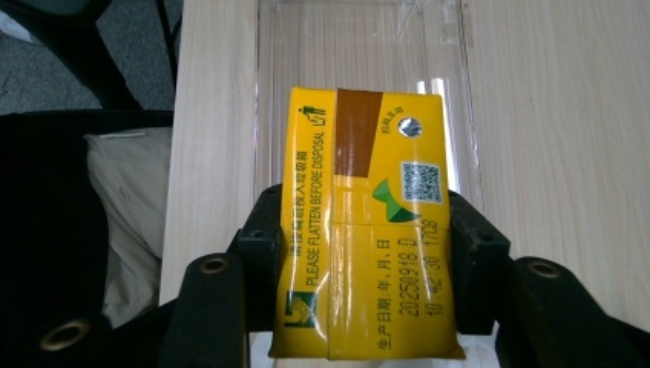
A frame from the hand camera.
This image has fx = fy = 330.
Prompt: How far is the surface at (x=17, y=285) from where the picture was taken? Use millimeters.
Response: 277 millimeters, roughly.

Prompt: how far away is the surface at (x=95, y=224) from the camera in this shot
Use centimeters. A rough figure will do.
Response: Roughly 36 centimeters.

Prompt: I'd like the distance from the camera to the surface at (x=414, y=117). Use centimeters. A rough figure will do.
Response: 9 centimeters from the camera.

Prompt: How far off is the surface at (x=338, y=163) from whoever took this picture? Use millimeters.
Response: It's about 83 millimeters away.

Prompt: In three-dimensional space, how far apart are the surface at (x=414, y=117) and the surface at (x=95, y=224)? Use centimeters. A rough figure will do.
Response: It's about 39 centimeters.

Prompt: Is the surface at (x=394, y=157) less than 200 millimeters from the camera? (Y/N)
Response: Y

